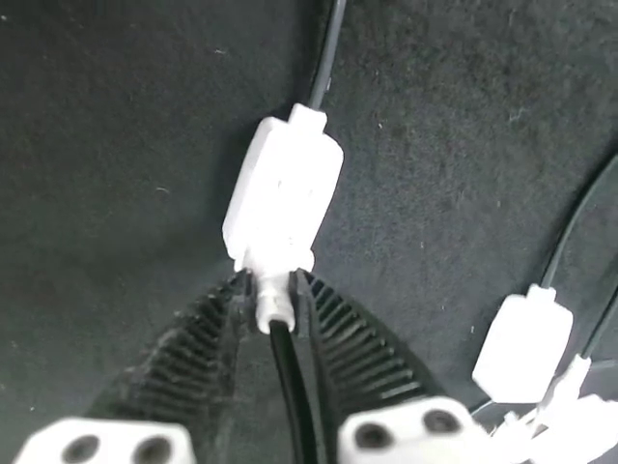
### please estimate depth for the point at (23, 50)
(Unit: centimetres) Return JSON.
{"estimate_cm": 13}

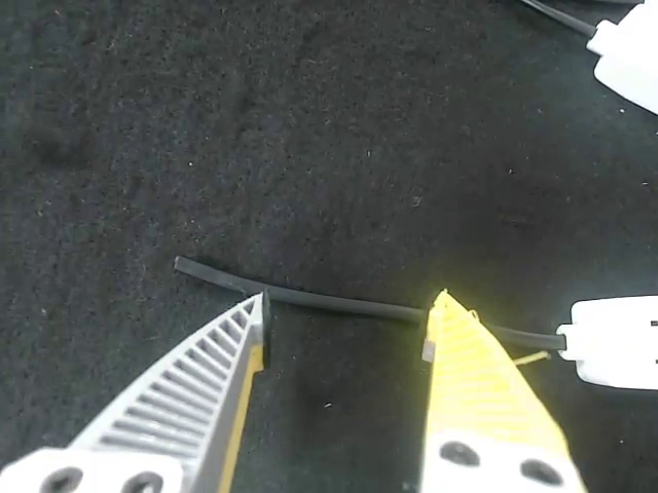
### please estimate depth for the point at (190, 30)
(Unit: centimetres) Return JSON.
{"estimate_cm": 17}

